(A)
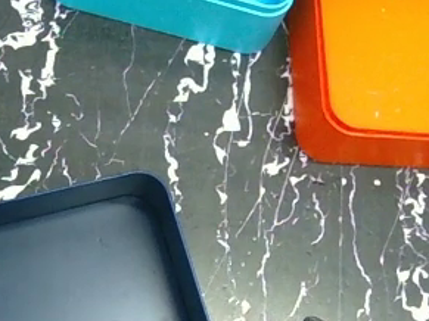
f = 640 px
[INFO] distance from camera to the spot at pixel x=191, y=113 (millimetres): 503
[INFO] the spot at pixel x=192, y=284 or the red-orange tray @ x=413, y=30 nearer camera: spot at pixel x=192, y=284
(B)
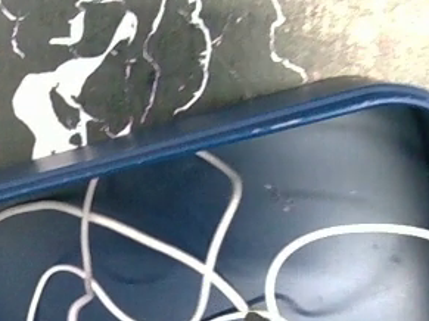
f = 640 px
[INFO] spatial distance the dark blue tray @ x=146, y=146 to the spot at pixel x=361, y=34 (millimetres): 81
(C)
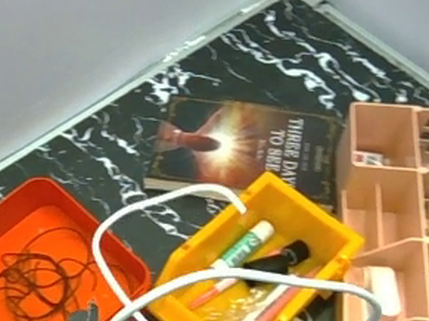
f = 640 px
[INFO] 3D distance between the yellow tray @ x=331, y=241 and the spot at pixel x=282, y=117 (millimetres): 210
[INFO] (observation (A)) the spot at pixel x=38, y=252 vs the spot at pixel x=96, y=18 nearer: spot at pixel x=38, y=252
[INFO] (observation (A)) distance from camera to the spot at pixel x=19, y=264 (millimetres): 425
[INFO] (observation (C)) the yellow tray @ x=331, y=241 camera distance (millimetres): 649
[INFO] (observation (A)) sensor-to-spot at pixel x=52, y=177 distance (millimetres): 457
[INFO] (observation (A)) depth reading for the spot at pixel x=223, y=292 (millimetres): 456
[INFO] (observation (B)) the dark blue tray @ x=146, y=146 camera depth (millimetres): 155
